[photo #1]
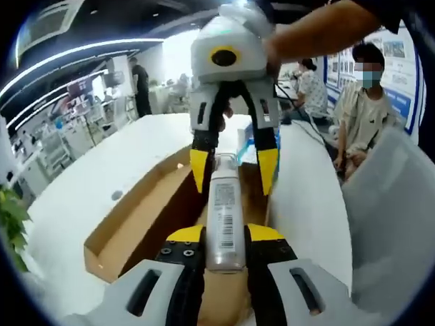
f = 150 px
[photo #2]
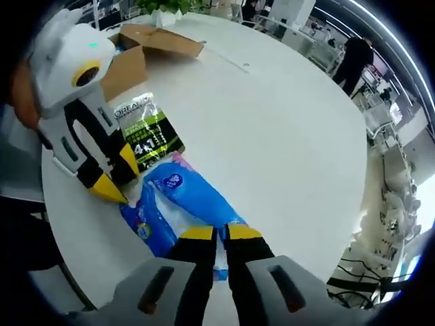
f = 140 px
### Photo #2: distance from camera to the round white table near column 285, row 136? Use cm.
Approximately 24.3 centimeters.

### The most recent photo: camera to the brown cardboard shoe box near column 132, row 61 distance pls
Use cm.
Approximately 19.3 centimeters.

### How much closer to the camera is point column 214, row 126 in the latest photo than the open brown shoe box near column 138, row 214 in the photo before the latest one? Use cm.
4.1 centimeters.

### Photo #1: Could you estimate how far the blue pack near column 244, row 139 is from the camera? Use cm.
Approximately 50.8 centimeters.

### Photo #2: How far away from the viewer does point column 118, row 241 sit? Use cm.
Approximately 13.1 centimeters.

